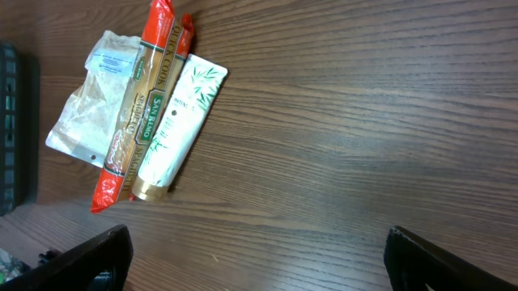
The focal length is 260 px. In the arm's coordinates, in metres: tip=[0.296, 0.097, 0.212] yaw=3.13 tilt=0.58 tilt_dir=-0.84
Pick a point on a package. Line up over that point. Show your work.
Package: pixel (167, 33)
Going straight down, the gripper lands at: (337, 172)
Offset right in the picture ≈ -0.203 m
Offset up in the picture ≈ 0.174 m
Picture right, in the arm's axes = (cos(yaw), sin(yaw)) = (cos(3.13), sin(3.13)) = (-1.000, 0.012)
Picture up, in the arm's axes = (-sin(yaw), cos(yaw)) = (-0.012, -1.000)
Move = offset right × picture right + offset up × picture up = -0.203 × (-1.000, 0.012) + 0.174 × (-0.012, -1.000) = (0.201, -0.176) m
Goal = tip + move = (0.296, 0.097) + (0.201, -0.176) = (0.497, -0.079) m
Distance to move = √(0.201² + (-0.176)²) = 0.267 m
Lined up already (within 0.02 m)? 0.267 ≥ 0.02, so no
